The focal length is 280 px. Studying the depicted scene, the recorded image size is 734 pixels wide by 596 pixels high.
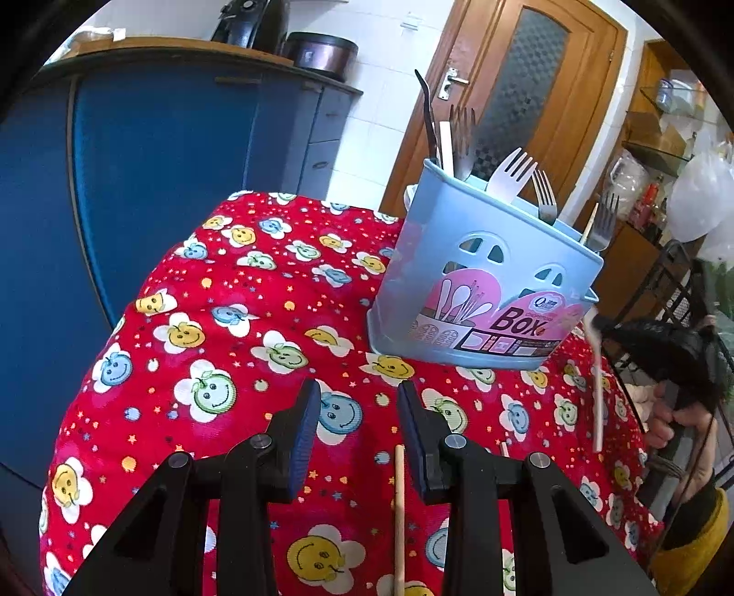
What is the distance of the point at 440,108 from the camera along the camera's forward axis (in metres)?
1.004

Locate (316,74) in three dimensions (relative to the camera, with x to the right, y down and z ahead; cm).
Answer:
(-13.6, -72.7, 62.2)

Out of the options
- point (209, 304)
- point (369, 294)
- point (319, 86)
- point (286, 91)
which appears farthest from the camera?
point (319, 86)

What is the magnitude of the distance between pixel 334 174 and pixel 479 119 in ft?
2.561

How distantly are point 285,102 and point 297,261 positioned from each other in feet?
2.142

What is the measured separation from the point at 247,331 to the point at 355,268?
0.138 m

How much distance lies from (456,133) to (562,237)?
0.094 metres

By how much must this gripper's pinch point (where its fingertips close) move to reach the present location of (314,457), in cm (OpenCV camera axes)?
(-2.5, 4.3, 0.8)

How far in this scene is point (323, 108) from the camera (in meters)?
0.842

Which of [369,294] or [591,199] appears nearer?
[369,294]

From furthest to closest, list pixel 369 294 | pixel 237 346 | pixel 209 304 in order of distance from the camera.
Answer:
pixel 369 294, pixel 209 304, pixel 237 346

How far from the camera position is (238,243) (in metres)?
0.272

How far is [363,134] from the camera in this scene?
117.1 cm

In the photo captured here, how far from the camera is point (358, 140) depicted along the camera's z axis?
3.926 ft

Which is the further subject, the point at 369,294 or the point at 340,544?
the point at 369,294

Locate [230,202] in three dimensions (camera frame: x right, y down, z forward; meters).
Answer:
(-0.178, -0.151, 0.335)

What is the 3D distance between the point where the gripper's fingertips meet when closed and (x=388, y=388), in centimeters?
5.3

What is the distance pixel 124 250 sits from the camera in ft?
1.176

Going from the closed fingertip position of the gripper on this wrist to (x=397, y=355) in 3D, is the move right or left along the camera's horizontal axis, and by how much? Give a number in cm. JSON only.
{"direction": "right", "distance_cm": 2.8}

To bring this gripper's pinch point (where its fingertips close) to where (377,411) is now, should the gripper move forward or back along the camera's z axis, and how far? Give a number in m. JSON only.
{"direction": "forward", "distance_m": 0.035}

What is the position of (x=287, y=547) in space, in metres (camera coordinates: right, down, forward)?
(-0.035, 0.112, 0.098)

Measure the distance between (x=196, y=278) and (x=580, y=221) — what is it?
4.712 ft

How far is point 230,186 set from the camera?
60.7 cm

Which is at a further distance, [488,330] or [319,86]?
[319,86]

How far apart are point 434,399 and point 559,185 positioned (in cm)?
143.6

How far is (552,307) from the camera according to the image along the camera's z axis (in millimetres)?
178

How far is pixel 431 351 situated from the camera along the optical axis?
208mm
